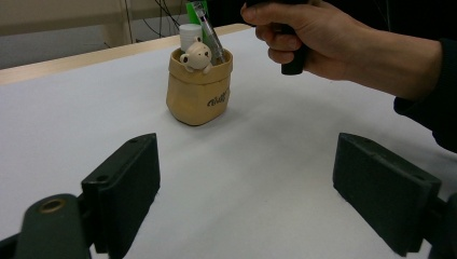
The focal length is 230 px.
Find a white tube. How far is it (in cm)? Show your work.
Location: (190, 36)
Opposite edges: (180, 37), (201, 37)
Size in pixels = 201 - 180 = 21 px
Real size: about 2.3 cm
Depth = focal length * real size / size in pixels = 230 * 2.3 / 21 = 25.2 cm
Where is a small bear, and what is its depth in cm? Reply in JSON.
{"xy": [197, 55], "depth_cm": 23.4}
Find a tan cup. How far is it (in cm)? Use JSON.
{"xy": [198, 90], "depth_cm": 26.6}
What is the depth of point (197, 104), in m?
0.276
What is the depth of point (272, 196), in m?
0.232
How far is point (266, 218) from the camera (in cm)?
21.3
